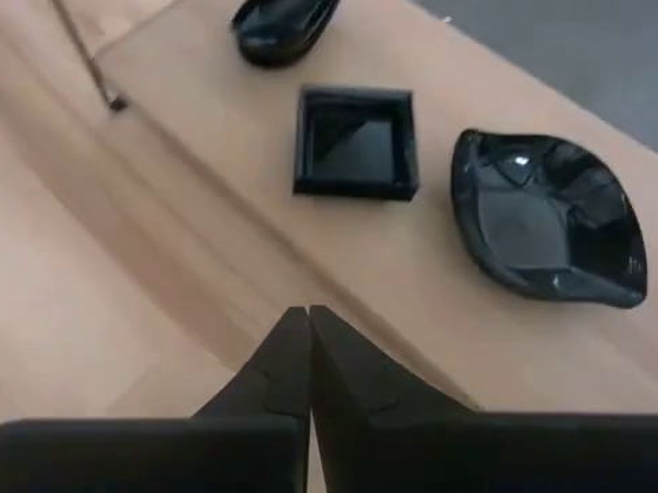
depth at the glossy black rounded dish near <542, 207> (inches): 8.7
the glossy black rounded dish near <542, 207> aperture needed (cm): 8.8
